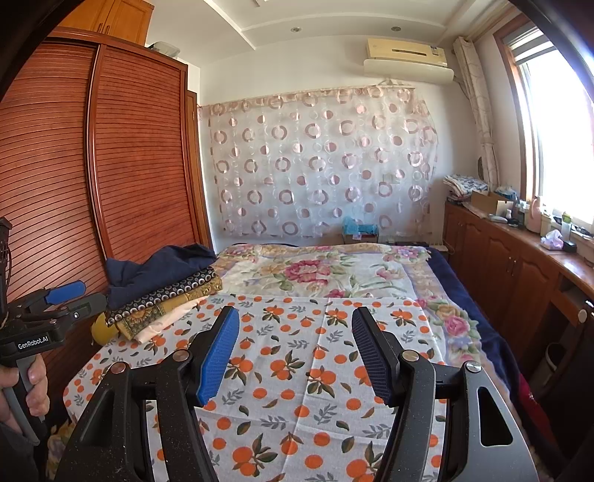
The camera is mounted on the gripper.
From this vantage point, how far off is the spot at pixel (442, 135)? Roughly is fine.
=> Roughly 1.6 m.
From this vantage point, how far off is the spot at pixel (303, 93)? Roughly is fine.
=> Roughly 1.8 m.
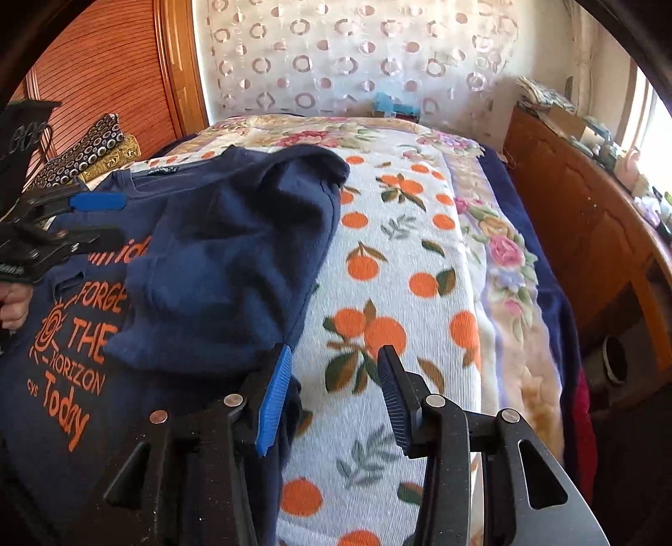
From this vantage point, how far off is the spot at pixel (479, 317)? Roughly is fine.
=> Roughly 0.4 m.
From this vantage point, how far off is the spot at pixel (500, 166)? Roughly is fine.
=> Roughly 0.8 m.
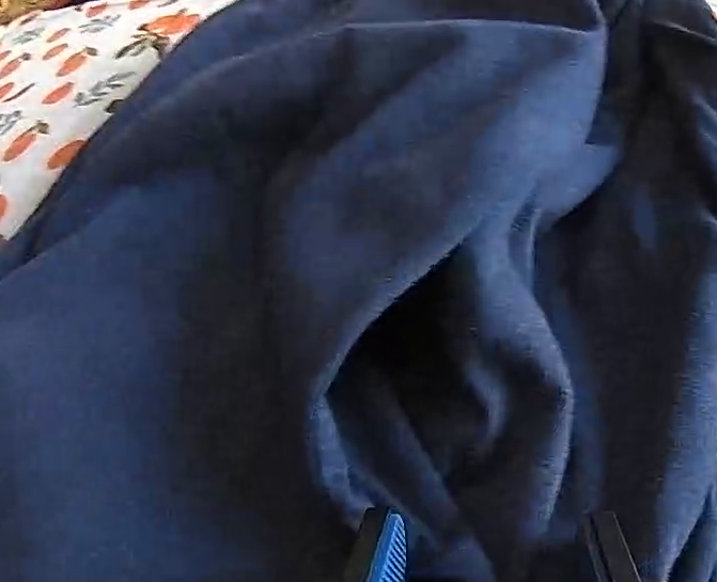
From this vantage point, how far off is the spot at pixel (14, 145)? Roughly is fine.
=> Roughly 0.3 m.
